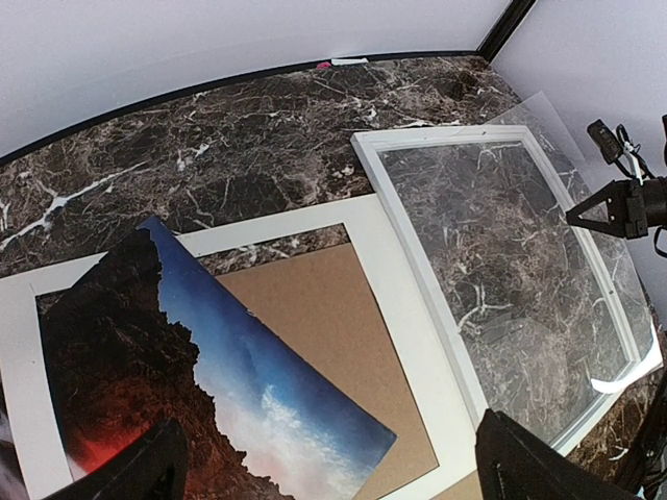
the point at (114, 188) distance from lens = 12.1 inches
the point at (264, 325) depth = 11.6 inches
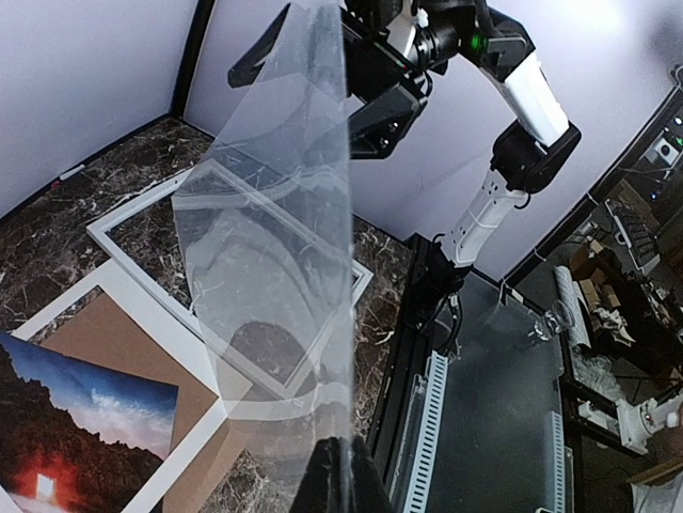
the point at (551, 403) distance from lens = 28.5 inches
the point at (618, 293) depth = 119.7 inches
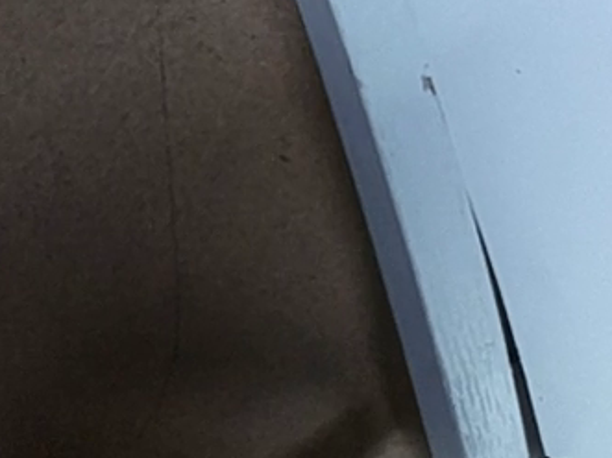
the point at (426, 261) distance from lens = 4.6 inches
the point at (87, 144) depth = 4.0 inches
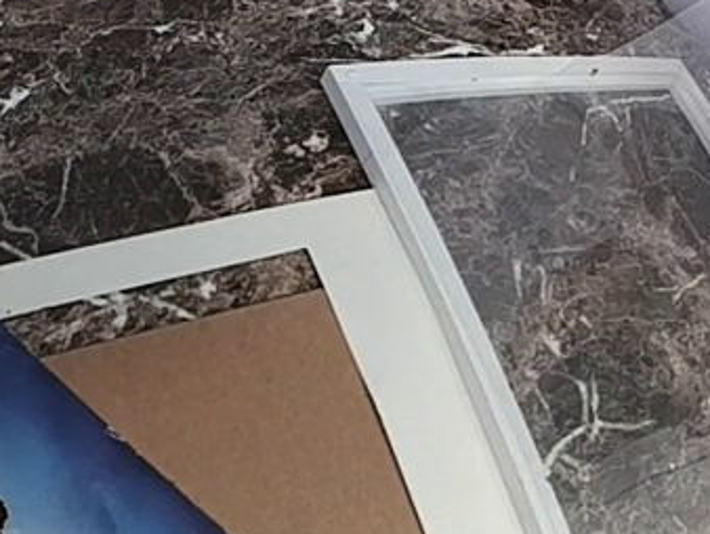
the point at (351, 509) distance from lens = 11.5 inches
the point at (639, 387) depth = 15.2 inches
